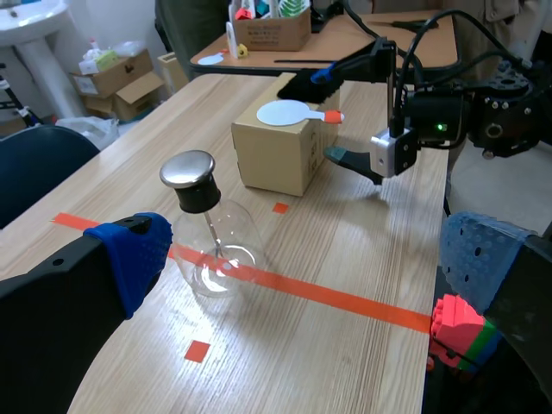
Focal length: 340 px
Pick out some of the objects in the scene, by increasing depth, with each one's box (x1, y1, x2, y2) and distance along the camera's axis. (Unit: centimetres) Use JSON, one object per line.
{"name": "red toy block", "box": [430, 295, 486, 367], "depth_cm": 29.4}
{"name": "clear glass bottle", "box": [160, 150, 266, 297], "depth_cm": 33.6}
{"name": "brown cardboard box", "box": [231, 73, 339, 196], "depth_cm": 45.0}
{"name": "white paddle", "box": [257, 100, 344, 126], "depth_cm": 45.3}
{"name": "black chair", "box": [0, 125, 99, 229], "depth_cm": 57.8}
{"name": "brown cardboard box", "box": [232, 9, 311, 51], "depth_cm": 89.4}
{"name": "red toy block", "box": [235, 8, 253, 20], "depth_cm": 90.8}
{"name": "yellow toy", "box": [237, 44, 248, 59], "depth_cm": 91.3}
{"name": "white paddle", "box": [198, 52, 224, 66], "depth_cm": 92.4}
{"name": "white sink", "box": [0, 0, 84, 118], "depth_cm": 176.5}
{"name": "brown cardboard box", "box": [158, 53, 189, 96], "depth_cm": 195.6}
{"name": "brown cardboard box", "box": [71, 50, 153, 98], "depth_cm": 202.1}
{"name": "white plastic bag", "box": [56, 116, 119, 151], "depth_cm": 202.7}
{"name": "brown cardboard box", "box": [84, 72, 164, 121], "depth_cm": 215.6}
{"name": "white plastic bag", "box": [112, 41, 146, 58], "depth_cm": 216.3}

